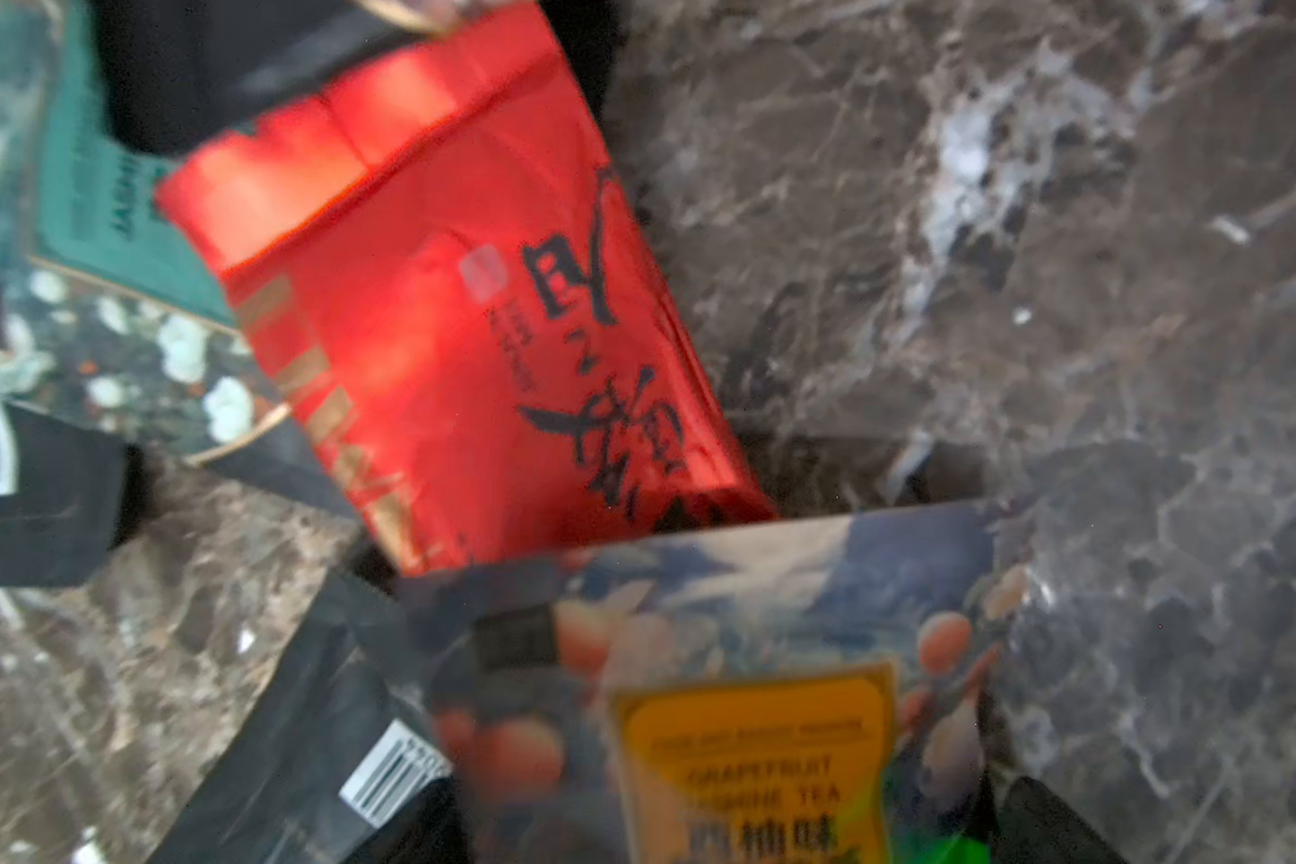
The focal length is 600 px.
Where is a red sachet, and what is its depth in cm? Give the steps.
Location: (413, 233)
Edges: (297, 416), (650, 253)
Span in pixels = sqrt((650 - 297)^2 + (416 - 253)^2) = 389 px
Real span: about 4.8 cm
Distance from the camera = focal length * real span / span in pixels = 600 * 4.8 / 389 = 7.4 cm
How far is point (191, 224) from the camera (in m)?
0.072
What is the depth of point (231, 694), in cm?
10.4
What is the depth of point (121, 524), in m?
0.100
